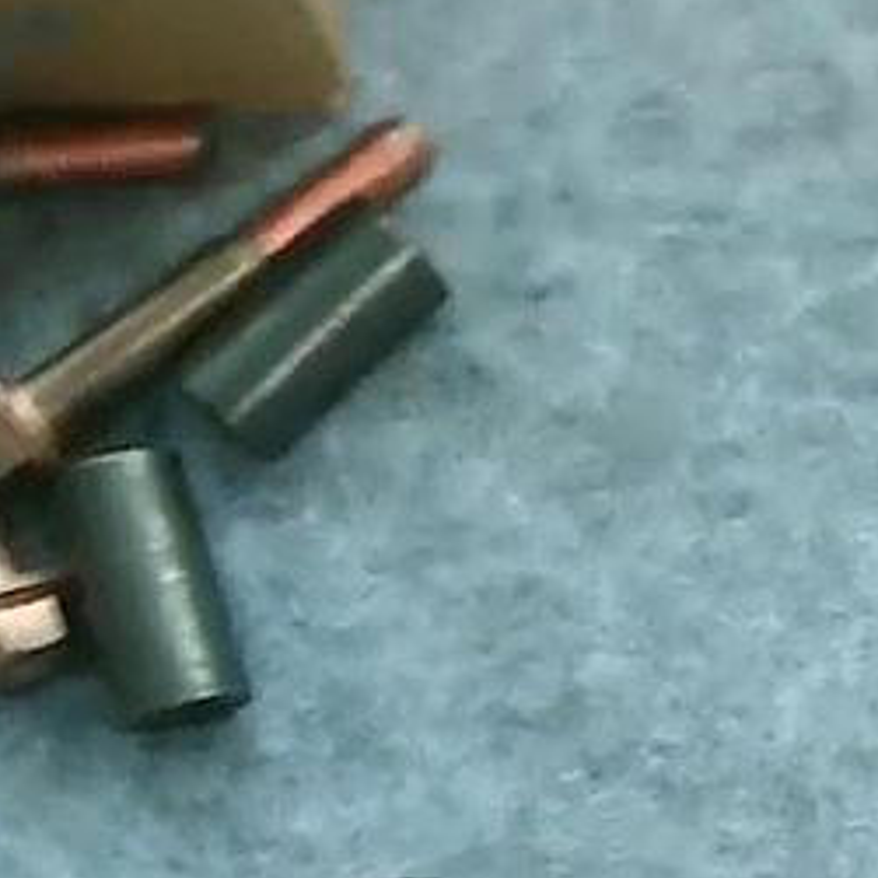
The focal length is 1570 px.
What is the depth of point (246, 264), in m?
0.210
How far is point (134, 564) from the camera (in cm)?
19.9
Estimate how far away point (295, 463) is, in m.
0.214
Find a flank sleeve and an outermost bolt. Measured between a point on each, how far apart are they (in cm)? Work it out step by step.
Flank sleeve: at (148, 589), depth ≈ 19.9 cm
Outermost bolt: at (187, 309), depth ≈ 20.9 cm
Difference in the image plane ≈ 3.7 cm
Depth difference = 20.9 - 19.9 = 1.0 cm
Distance = √(difference in the image plane² + depth difference²) = √(3.7² + 1.0²) = 3.8 cm
